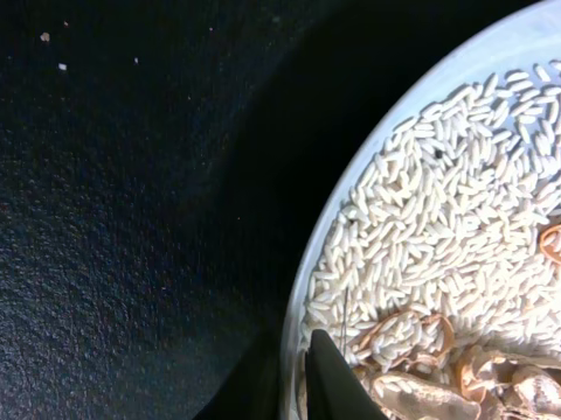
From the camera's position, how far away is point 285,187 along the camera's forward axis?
10.0cm

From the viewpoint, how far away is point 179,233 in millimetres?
97

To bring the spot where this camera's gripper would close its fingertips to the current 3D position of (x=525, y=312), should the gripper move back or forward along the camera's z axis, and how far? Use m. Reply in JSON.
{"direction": "forward", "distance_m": 0.020}

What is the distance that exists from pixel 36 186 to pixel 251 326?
2.51 inches

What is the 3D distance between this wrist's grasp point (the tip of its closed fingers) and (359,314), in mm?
23

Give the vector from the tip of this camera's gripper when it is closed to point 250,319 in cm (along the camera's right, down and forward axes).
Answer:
(-1.1, -0.4, 1.0)

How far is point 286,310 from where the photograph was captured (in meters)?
0.11

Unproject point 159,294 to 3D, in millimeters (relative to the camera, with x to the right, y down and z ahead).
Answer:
(-31, 22, 99)

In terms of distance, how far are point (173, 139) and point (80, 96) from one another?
0.02 meters

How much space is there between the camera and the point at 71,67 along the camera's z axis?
86 millimetres

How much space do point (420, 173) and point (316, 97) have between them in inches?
1.39

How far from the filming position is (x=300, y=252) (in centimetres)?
10.4

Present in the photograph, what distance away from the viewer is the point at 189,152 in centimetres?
9.4

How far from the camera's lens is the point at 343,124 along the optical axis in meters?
0.10

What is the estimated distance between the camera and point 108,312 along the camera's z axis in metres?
0.10

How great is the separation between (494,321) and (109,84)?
0.12 meters

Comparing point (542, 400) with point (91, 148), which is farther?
point (542, 400)

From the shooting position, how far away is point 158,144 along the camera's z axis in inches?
3.65

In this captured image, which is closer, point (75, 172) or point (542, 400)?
point (75, 172)

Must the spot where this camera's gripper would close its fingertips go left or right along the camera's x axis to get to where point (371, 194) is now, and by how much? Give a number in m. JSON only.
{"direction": "right", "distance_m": 0.022}

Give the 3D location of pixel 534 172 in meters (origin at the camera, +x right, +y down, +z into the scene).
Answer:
(0.075, -0.011, 0.108)

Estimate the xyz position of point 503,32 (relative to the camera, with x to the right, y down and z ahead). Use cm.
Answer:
(5.9, -4.7, 9.8)

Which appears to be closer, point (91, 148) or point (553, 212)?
point (91, 148)

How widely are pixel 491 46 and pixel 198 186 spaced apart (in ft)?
0.28

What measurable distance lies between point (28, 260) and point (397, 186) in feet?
0.31
